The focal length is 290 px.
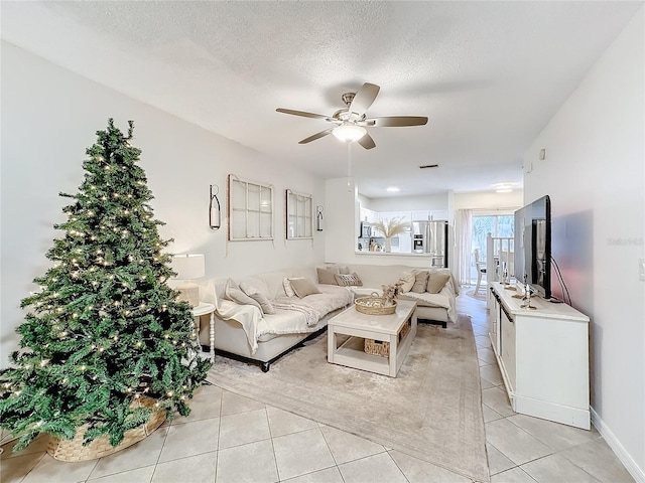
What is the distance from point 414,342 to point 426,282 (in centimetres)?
124

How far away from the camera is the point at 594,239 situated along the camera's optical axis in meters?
2.02

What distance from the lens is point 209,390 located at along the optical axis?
249 centimetres

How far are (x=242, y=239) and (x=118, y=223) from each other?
204 centimetres

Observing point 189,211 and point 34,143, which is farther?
point 189,211

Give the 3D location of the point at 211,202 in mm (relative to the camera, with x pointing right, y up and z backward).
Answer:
(-1301, 453, -3396)

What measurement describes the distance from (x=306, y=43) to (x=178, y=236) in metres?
2.18

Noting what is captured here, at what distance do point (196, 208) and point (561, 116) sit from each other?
370 centimetres

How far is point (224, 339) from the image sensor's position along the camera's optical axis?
3.08m

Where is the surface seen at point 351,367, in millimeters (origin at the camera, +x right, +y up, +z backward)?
(285, -1256, -2887)

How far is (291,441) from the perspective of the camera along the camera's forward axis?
186cm

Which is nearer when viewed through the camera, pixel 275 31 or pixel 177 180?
pixel 275 31

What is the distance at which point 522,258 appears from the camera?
2875 mm

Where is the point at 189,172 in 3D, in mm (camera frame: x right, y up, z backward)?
(-1427, 743, -3131)

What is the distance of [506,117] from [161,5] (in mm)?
3011

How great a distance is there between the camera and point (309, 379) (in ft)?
8.66

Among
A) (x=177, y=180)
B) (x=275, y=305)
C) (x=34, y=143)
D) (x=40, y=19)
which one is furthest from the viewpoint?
(x=275, y=305)

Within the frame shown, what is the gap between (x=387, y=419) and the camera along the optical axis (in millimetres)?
2057

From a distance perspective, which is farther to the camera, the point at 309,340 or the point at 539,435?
the point at 309,340

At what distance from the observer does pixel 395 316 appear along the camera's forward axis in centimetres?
314

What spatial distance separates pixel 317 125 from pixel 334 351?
2.39 metres

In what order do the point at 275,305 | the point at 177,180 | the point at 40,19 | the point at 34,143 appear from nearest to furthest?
the point at 40,19 → the point at 34,143 → the point at 177,180 → the point at 275,305

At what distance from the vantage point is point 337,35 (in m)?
1.74
